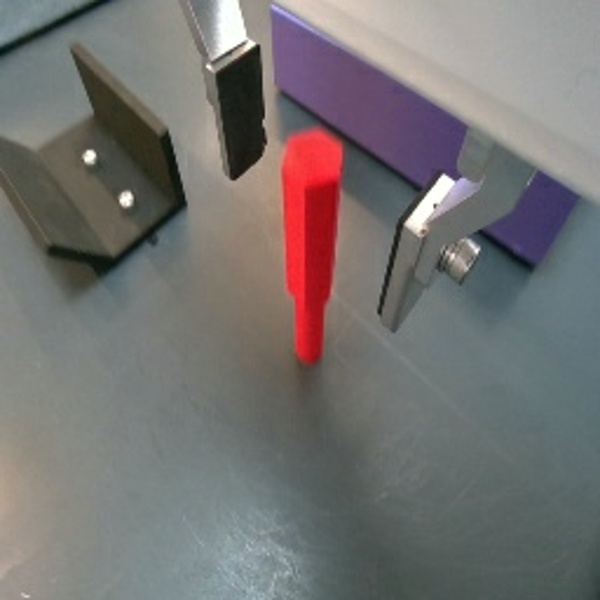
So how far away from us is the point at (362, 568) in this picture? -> It's about 15.8cm away.
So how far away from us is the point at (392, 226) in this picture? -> It's about 24.5cm away.
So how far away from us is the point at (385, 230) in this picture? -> It's about 24.3cm away.
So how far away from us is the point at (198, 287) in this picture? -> It's about 22.7cm away.
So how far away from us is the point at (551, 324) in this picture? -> It's about 20.9cm away.
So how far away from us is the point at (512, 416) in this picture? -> It's about 18.6cm away.
